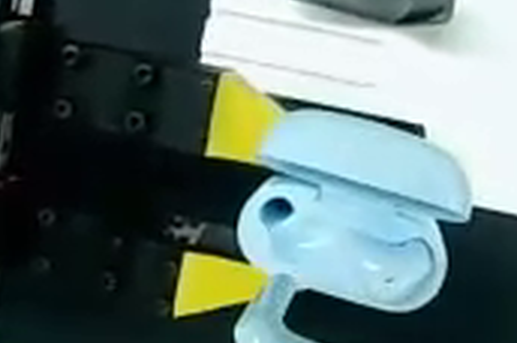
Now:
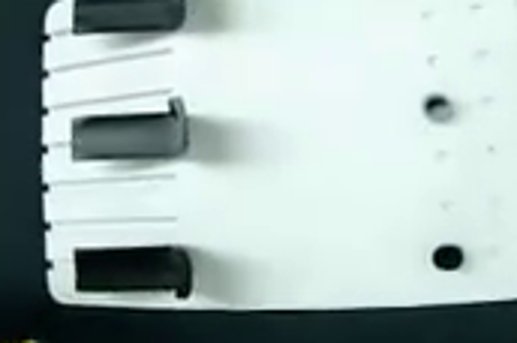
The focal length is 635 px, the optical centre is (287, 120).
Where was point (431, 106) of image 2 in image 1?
out of view
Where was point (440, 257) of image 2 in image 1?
out of view
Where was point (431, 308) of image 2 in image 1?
out of view
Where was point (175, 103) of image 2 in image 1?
out of view
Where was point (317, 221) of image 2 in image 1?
out of view
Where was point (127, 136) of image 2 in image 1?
out of view
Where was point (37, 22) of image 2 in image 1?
out of view
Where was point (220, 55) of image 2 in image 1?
out of view
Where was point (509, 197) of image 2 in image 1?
out of view
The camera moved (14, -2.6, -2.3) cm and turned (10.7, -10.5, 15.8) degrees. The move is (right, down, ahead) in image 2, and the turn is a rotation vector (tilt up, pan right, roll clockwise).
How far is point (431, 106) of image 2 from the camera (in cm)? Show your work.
Match in image 1: out of view, so can't triangulate
Depth by eye ≈ 25.2 cm
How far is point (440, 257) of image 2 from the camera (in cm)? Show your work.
Match in image 1: out of view, so can't triangulate
Depth by eye ≈ 24.0 cm
